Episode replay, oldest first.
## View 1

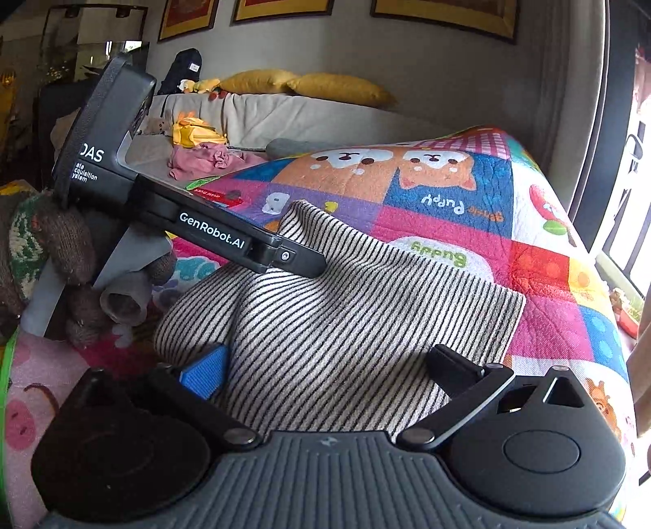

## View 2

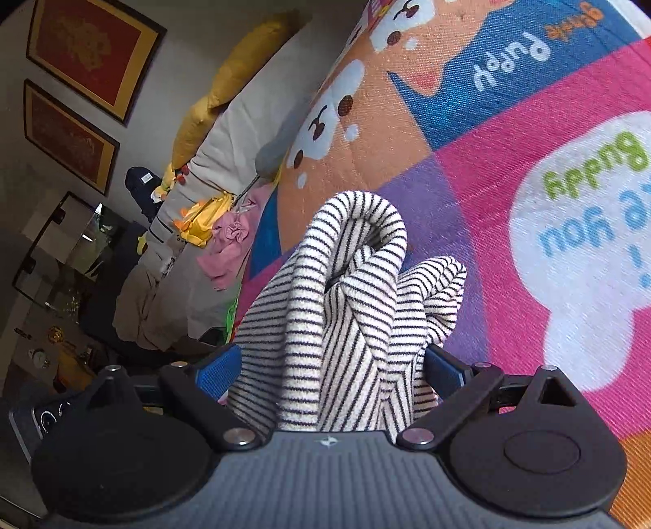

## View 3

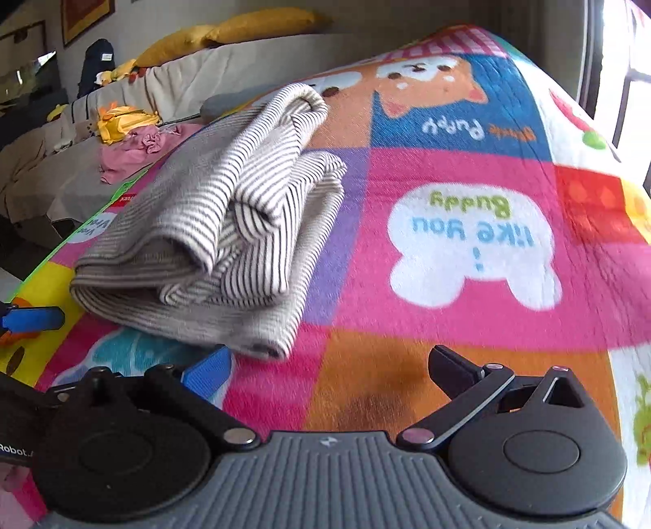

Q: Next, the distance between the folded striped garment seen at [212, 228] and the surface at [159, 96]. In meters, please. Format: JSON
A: {"estimate_m": 1.373}
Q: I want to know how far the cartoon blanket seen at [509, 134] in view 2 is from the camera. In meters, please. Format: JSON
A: {"estimate_m": 0.153}
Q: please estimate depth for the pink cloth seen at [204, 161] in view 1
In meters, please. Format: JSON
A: {"estimate_m": 0.858}
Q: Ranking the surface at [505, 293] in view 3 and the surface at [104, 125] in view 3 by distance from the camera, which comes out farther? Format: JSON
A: {"estimate": "surface at [104, 125] in view 3"}
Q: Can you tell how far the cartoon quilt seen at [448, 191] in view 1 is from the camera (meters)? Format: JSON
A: {"estimate_m": 0.424}
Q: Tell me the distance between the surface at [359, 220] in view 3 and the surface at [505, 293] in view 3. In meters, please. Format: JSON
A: {"estimate_m": 0.131}
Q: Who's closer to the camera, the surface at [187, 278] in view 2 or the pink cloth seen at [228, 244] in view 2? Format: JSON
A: {"estimate": "pink cloth seen at [228, 244] in view 2"}
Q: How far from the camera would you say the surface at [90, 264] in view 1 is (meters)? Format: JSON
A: {"estimate_m": 0.123}
